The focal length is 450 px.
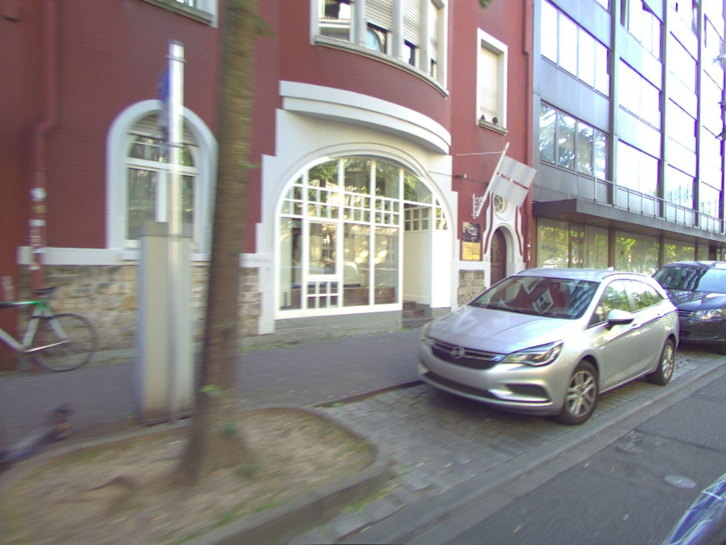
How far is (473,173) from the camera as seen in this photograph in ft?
36.8

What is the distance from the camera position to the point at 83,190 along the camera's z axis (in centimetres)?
573

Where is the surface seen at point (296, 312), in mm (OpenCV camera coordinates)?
(-1174, 674, 7913)

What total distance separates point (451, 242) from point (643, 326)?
5.66 m

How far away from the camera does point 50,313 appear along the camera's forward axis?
17.5 ft

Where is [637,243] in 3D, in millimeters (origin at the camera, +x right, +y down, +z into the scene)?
(11486, -1164, 19068)

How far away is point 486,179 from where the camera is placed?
11.6 metres

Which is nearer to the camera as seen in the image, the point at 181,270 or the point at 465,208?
the point at 181,270

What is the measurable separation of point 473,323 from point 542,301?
7.06ft

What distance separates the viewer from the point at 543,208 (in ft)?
42.9

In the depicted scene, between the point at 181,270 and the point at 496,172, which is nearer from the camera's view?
the point at 181,270

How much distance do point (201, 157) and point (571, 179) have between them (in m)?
12.4

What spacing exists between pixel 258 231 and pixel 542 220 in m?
9.63

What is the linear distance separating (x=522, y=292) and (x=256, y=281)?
4140 millimetres

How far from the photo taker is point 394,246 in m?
9.84

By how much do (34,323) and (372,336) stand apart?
16.7 ft

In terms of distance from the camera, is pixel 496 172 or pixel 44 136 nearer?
pixel 44 136

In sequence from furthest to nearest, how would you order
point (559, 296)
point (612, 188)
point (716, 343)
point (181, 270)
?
point (612, 188)
point (716, 343)
point (559, 296)
point (181, 270)

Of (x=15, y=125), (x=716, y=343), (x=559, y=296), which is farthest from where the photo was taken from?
(x=716, y=343)

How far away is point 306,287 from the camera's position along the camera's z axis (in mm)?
8036

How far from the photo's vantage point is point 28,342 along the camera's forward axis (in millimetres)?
5304

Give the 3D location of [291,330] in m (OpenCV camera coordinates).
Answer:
(-1.26, 0.97, 7.83)

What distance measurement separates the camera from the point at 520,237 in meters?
12.7
